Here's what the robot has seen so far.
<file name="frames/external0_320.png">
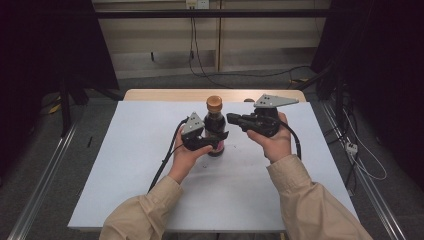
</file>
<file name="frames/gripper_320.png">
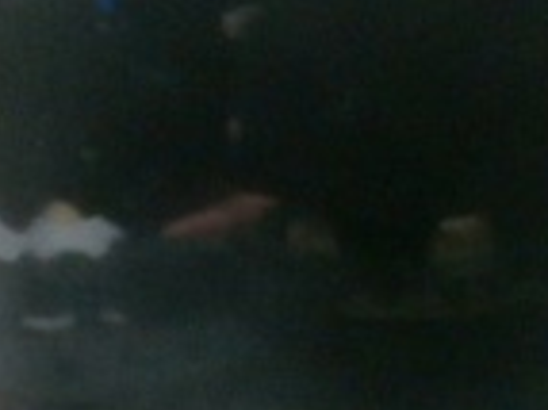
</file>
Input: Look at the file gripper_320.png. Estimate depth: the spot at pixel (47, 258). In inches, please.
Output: ~2 in
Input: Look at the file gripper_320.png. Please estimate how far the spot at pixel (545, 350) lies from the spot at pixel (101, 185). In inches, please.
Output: ~1 in
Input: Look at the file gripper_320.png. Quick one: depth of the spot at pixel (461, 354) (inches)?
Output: ~2 in
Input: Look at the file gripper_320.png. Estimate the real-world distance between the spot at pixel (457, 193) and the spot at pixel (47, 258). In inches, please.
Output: ~1 in
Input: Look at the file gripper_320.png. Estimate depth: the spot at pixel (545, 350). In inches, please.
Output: ~2 in
